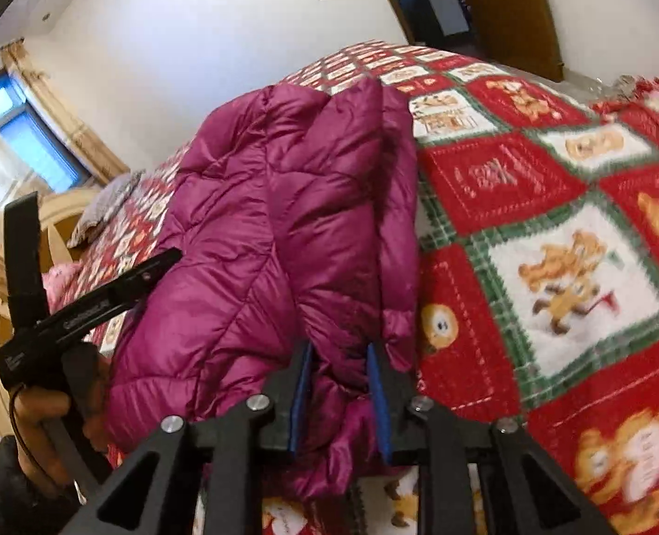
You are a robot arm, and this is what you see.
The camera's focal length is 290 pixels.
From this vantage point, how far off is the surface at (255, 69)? Its depth is about 171.7cm.
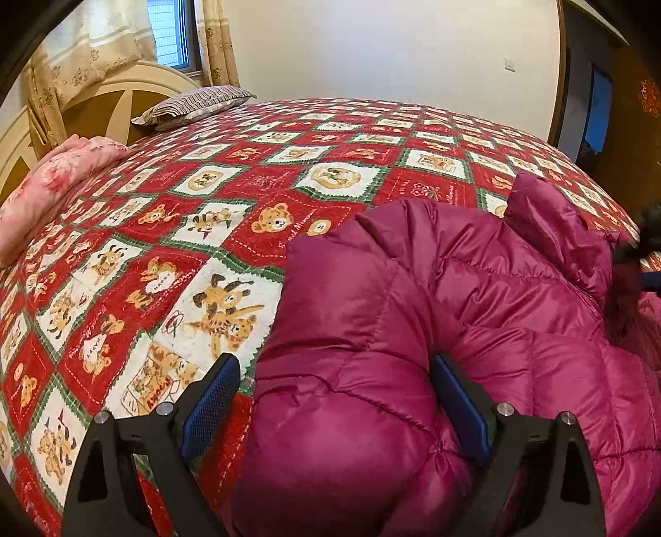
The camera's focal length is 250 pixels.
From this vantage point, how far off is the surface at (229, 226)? Its depth is about 21.4cm.
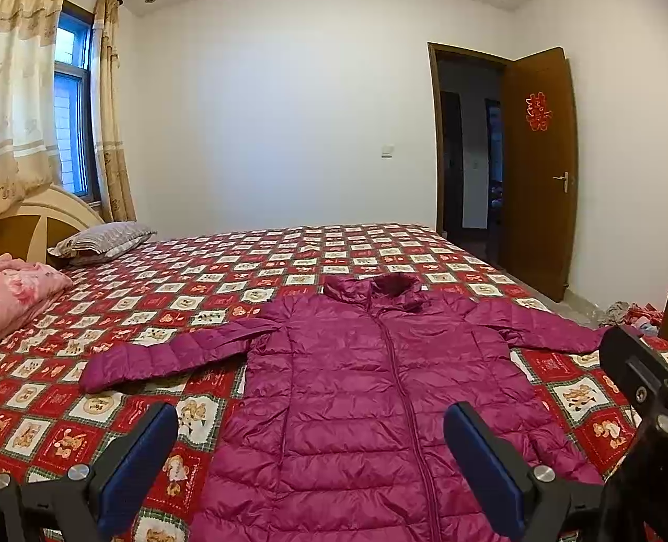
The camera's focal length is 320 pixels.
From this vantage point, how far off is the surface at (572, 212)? Its depth is about 191.3cm.
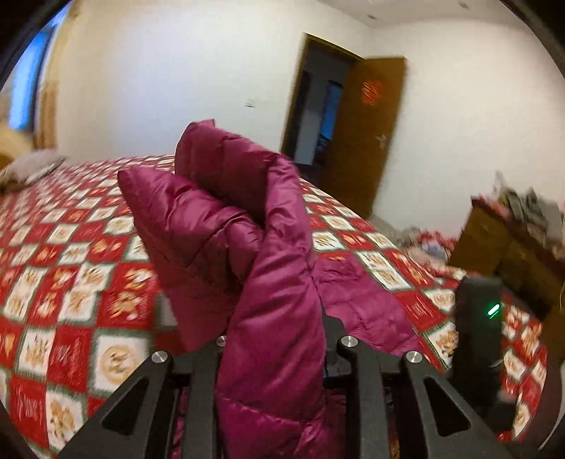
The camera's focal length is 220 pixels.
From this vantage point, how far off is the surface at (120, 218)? Its depth is about 43.9cm.
